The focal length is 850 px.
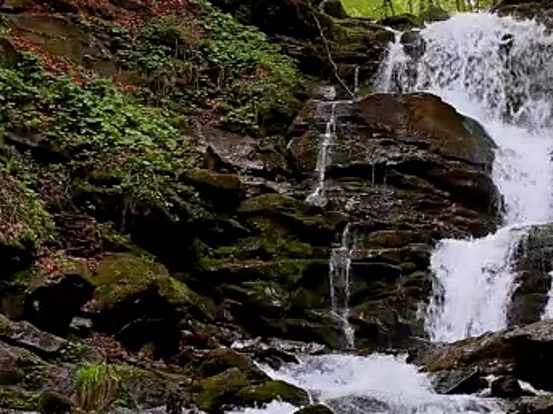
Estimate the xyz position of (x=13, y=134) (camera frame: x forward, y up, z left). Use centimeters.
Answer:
(1213, 107, 386)

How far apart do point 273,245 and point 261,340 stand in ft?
6.51

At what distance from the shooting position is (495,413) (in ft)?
27.0

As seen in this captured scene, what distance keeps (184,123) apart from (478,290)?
589cm

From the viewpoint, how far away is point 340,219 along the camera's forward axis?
14177 millimetres

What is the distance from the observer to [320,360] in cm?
1103

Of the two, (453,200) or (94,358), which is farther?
(453,200)

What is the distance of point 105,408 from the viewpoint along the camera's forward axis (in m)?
6.91

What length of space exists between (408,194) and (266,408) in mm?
7855

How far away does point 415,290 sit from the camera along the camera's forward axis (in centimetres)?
1321

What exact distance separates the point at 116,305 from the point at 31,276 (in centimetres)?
112

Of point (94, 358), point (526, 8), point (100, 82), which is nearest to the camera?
point (94, 358)

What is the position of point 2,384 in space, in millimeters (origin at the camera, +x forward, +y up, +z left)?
(6960, -1493, 2298)

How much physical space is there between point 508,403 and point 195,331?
3.93 m

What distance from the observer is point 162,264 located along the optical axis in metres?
11.9

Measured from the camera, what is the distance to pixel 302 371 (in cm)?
1041

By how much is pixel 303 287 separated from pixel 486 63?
8343 mm

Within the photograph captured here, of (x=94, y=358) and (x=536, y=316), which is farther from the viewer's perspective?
(x=536, y=316)

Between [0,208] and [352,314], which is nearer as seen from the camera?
[0,208]

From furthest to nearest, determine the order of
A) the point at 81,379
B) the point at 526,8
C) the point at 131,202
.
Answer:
the point at 526,8, the point at 131,202, the point at 81,379

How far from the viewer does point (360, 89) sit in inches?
745

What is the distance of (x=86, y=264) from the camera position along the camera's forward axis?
10.3 meters

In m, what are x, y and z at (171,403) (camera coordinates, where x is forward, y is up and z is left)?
(6.50, -1.51, 0.81)
